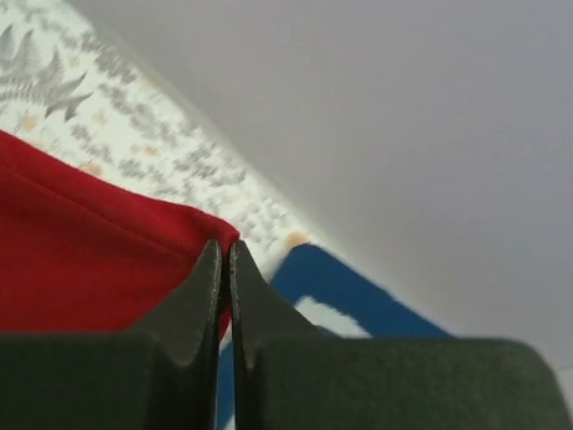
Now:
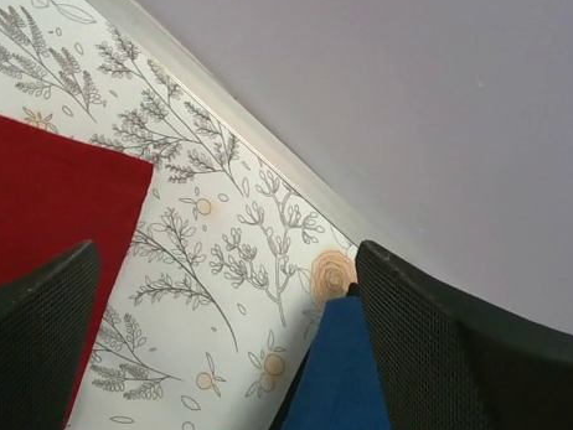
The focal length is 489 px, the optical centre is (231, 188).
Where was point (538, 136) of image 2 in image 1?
[387, 158]
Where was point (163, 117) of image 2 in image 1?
[207, 157]
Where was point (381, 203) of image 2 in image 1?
[326, 214]
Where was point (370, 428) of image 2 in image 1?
[309, 291]
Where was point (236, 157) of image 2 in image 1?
[243, 181]
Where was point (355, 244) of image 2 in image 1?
[312, 235]
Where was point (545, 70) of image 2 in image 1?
[378, 124]
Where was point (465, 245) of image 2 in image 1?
[376, 237]
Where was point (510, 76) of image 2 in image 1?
[366, 128]
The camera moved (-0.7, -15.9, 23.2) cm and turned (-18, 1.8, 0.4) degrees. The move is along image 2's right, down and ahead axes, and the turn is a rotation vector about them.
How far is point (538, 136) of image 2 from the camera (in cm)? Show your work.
In image 1: (387, 158)
Lens distortion: small
Corrected for the turn = (387, 158) rotated by (18, -1.8, -0.4) degrees = (380, -5)
Parallax in x = 380 − 538 = -158 px
Pixels from centre = 380 − 231 = 149 px
Depth = (focal length × move right − pixels from centre × move ahead) / parallax = (489 × (-0.7) − 149 × 23.2) / (-158) = (-342.3 − 3456.8) / (-158) = -3799.1 / (-158) = 24.0 cm
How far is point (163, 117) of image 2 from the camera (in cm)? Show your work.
In image 1: (207, 157)
Lens distortion: small
Corrected for the turn = (207, 157) rotated by (18, -1.8, -0.4) degrees = (188, -6)
Parallax in y = -6 − 117 = -123 px
Pixels from centre = -6 − 188 = -194 px
Depth = (focal length × move down − pixels from centre × move ahead) / parallax = (489 × (-15.9) − (-194) × 23.2) / (-123) = (-7775.1 − (-4500.8)) / (-123) = -3274.3 / (-123) = 26.6 cm
